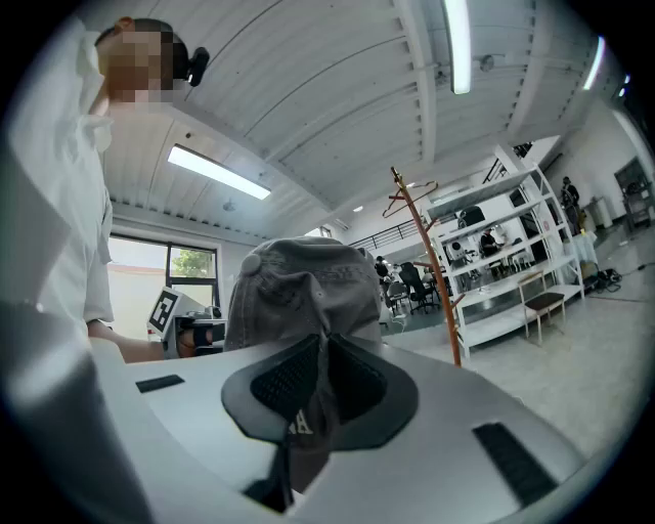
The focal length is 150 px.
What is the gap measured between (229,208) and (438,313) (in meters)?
3.747

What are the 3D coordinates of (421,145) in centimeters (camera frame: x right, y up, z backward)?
(146.4, 177.1, -188.5)

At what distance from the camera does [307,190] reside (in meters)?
2.288

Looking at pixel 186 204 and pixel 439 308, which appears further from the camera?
pixel 439 308

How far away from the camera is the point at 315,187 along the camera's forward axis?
2463 millimetres

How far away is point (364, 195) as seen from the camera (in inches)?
104.14

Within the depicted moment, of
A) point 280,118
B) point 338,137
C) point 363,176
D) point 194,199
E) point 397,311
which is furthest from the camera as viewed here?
point 397,311

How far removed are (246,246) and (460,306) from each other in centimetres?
402.2

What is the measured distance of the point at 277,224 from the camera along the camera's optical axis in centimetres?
331.4

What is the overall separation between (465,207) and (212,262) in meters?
4.790

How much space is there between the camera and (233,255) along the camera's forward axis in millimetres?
3084

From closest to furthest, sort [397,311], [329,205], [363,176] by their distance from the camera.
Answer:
[363,176], [329,205], [397,311]

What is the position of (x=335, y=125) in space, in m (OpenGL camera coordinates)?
(0.088, 1.519, -1.439)

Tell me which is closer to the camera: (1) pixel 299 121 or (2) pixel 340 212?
(1) pixel 299 121

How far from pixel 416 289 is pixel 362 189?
2.173 m

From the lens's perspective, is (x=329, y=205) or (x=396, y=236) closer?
(x=329, y=205)

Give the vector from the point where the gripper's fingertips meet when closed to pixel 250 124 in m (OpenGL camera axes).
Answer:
(-0.780, 1.428, -1.079)

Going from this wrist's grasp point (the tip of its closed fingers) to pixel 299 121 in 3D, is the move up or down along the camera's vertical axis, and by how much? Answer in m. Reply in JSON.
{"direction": "up", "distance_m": 1.521}

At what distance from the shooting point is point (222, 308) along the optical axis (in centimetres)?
264.6

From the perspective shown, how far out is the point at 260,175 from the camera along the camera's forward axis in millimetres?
1897

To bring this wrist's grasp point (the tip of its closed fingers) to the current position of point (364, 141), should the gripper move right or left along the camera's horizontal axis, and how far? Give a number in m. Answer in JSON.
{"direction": "right", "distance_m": 0.503}

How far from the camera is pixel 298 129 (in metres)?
1.413

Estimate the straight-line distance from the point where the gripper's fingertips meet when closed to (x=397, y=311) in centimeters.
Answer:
403.9

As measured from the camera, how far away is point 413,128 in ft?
5.147

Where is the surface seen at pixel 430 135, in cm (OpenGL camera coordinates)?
(136.9, 164.3, -150.7)

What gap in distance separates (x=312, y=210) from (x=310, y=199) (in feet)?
2.191

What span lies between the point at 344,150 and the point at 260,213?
184.8 centimetres
